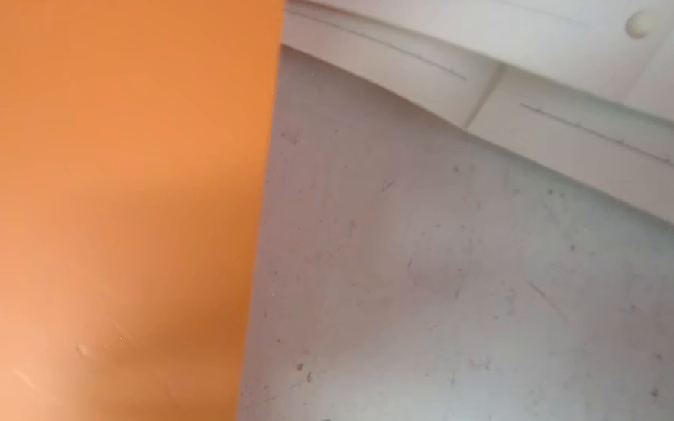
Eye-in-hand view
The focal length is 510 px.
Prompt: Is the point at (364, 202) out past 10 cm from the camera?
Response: yes

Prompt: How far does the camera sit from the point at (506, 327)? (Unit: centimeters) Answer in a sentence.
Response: The depth is 16.9 cm.

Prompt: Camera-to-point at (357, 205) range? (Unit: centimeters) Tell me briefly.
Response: 19.4 cm, roughly.

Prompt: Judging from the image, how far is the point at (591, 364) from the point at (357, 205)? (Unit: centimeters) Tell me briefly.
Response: roughly 7.9 cm

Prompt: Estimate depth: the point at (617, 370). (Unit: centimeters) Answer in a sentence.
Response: It's 15.7 cm away.

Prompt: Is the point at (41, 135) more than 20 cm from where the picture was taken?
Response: no

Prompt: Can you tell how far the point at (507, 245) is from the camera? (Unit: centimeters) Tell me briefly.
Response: 17.3 cm from the camera.

